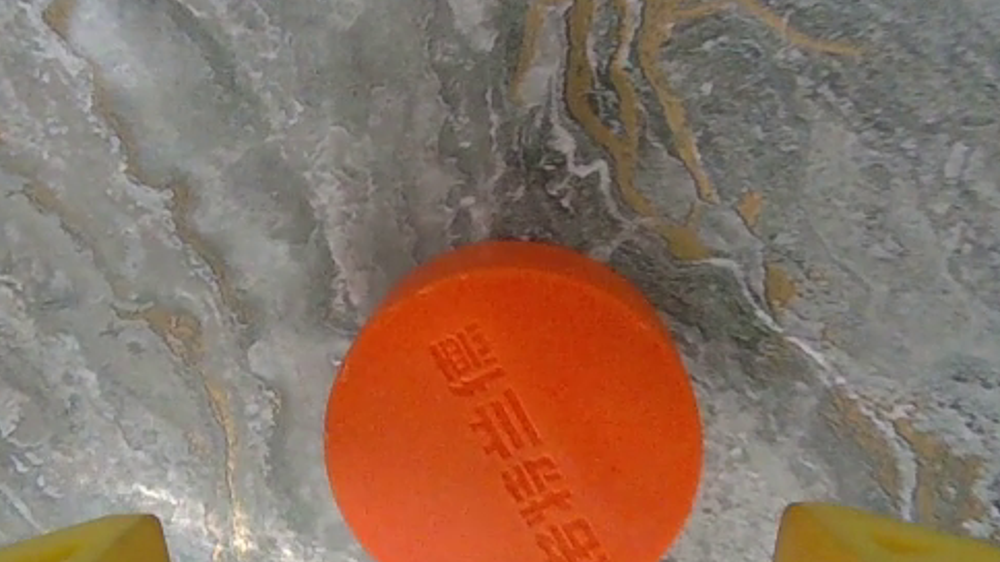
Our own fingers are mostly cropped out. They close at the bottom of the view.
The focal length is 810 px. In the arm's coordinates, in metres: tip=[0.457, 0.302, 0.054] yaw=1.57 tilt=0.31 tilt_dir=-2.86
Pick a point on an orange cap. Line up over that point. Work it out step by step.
Orange cap: pixel (513, 418)
Going straight down, the gripper lands at: (481, 489)
Offset right in the picture ≈ 0.005 m
Offset up in the picture ≈ 0.010 m
Picture right, in the arm's axes = (cos(yaw), sin(yaw)) = (cos(1.57), sin(1.57)) = (0.001, 1.000)
Picture up, in the arm's axes = (-sin(yaw), cos(yaw)) = (-1.000, 0.001)
Move = offset right · picture right + offset up · picture up = 0.005 · (0.001, 1.000) + 0.010 · (-1.000, 0.001) = (-0.010, 0.005) m
New position = tip + move = (0.457, 0.302) + (-0.010, 0.005) = (0.447, 0.307) m
Length of the move = √((-0.010)² + 0.005²) = 0.011 m
Lined up to begin with (within 0.02 m)? 0.011 < 0.02, so yes
